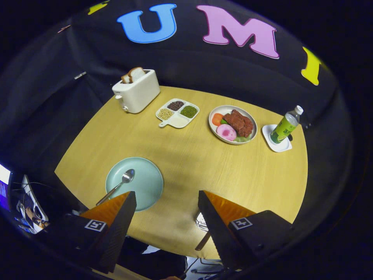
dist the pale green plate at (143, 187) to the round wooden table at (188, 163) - 7 inches
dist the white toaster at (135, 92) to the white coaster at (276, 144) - 25 inches
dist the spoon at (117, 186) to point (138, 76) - 20 inches
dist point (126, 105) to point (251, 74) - 25 inches
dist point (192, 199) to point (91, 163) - 16 inches
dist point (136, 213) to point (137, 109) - 19 inches
